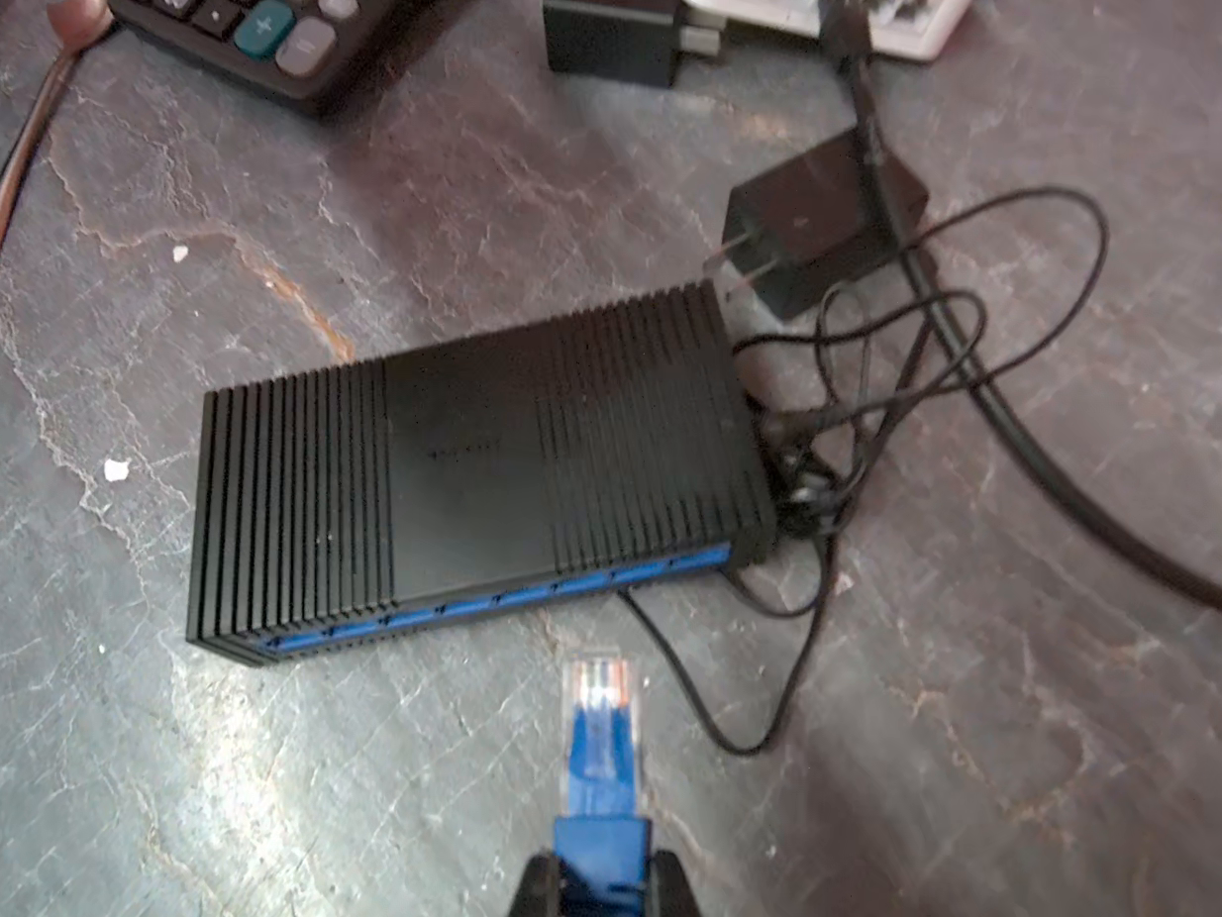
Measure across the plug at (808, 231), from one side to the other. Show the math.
True size ≈ 3.8 cm
Opposite edges: (776, 166), (834, 284)
Size in pixels = √((834 − 776)² + (284 − 166)²) = 131 px
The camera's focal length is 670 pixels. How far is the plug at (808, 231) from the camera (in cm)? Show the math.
Depth = focal length × true size / size in pixels = 670 × 3.8 / 131 = 19.4 cm
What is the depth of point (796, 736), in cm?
16.9
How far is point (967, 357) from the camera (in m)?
0.189
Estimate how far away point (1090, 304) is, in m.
0.211
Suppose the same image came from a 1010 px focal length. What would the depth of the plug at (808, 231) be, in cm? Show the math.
Depth = focal length × true size / size in pixels = 1010 × 3.8 / 131 = 29.3 cm
